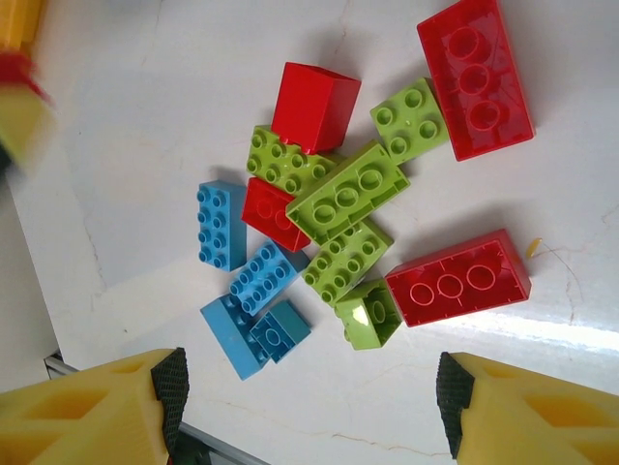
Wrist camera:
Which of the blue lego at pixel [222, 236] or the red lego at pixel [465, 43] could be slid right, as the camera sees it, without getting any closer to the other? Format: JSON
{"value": "the red lego"}

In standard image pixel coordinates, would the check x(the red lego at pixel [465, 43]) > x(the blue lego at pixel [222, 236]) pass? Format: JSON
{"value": "yes"}

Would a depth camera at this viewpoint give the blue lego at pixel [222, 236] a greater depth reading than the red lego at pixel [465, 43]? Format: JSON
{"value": "yes"}

